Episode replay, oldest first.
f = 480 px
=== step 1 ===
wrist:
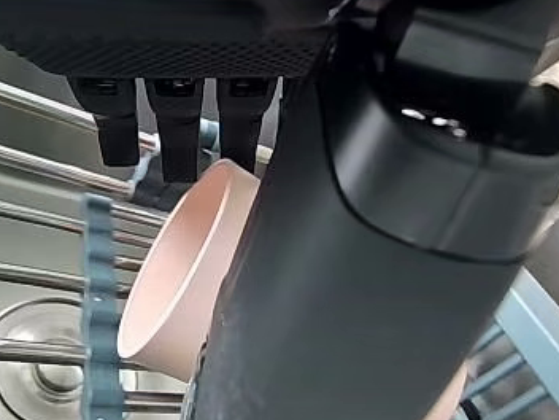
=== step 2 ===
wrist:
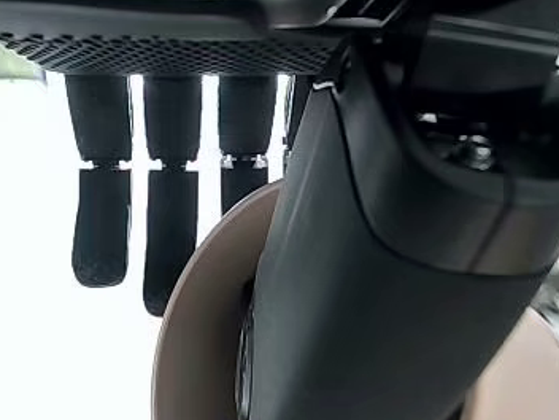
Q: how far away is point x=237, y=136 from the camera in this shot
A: 15.2 centimetres
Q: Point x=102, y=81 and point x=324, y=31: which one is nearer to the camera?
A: Point x=324, y=31
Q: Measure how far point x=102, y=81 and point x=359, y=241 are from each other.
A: 8.4 centimetres
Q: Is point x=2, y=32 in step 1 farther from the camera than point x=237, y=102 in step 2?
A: No
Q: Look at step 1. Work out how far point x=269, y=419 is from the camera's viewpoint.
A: 8.9 centimetres
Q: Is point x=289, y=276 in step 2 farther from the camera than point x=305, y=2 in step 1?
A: Yes
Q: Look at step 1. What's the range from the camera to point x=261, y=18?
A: 6.1 centimetres
